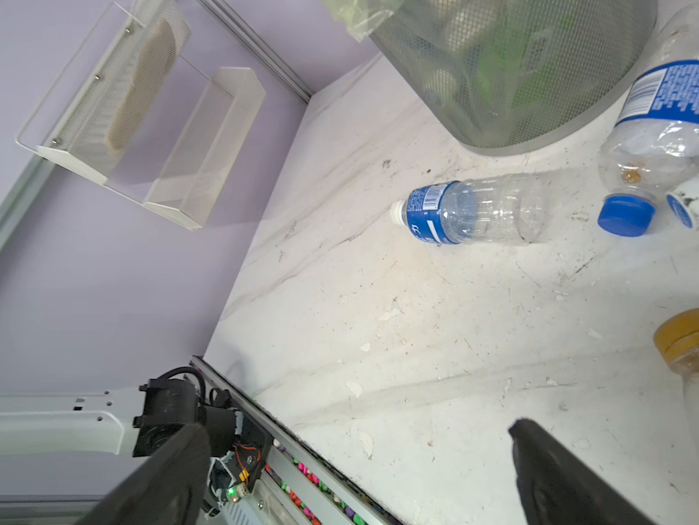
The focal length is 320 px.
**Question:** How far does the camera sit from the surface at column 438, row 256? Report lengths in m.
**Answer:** Somewhere near 0.370 meters.

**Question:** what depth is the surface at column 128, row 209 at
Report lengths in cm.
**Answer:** Maybe 67.3 centimeters.

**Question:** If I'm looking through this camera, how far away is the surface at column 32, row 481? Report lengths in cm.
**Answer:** Somewhere near 60.0 centimeters.

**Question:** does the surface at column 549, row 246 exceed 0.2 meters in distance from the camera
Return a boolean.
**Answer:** true

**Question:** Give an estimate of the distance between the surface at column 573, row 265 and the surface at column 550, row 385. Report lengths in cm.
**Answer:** Best guess: 9.5 centimeters.

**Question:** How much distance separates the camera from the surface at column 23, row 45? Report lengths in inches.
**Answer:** 22.1 inches, roughly.

